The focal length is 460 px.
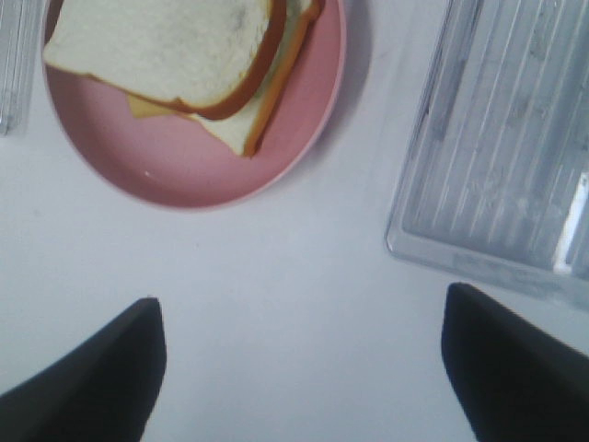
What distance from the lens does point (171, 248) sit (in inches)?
13.18

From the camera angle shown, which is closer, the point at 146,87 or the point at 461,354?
the point at 461,354

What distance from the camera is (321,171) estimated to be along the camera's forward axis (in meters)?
0.302

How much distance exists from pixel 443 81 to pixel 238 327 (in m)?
0.213

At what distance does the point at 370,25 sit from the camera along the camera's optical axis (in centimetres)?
28.4

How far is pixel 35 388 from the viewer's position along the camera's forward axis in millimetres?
78

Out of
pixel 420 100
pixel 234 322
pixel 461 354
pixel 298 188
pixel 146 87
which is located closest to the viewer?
pixel 461 354

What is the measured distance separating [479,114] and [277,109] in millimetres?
123

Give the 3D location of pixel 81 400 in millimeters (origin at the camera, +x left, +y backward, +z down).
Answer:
(36, -78, 33)

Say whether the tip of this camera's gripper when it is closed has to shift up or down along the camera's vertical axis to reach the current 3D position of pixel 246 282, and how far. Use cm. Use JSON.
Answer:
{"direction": "down", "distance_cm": 2.4}

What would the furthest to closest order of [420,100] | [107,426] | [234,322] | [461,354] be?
[234,322] > [420,100] > [461,354] > [107,426]

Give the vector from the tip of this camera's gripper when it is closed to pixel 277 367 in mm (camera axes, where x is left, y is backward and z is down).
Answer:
(12, -204, 84)

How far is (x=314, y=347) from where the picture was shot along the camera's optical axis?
1.039ft

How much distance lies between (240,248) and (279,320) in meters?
0.057

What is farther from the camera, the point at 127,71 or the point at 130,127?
the point at 130,127

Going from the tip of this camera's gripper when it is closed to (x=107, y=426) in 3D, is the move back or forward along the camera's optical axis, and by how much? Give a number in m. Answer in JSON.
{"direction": "back", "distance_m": 0.033}

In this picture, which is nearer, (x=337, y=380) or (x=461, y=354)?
(x=461, y=354)

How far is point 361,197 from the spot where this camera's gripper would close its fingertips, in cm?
18.6

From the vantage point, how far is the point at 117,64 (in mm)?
265

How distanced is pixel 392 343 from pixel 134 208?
205mm

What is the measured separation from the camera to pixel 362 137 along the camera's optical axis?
29.3 cm

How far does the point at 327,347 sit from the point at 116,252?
0.558ft

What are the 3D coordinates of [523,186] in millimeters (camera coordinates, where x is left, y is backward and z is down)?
(-134, -272, -10)

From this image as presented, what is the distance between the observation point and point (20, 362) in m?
0.379

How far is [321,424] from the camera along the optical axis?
1.055ft

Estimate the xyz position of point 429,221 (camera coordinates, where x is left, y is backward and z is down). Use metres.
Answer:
(-0.084, -0.288, 0.011)

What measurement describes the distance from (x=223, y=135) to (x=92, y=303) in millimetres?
175
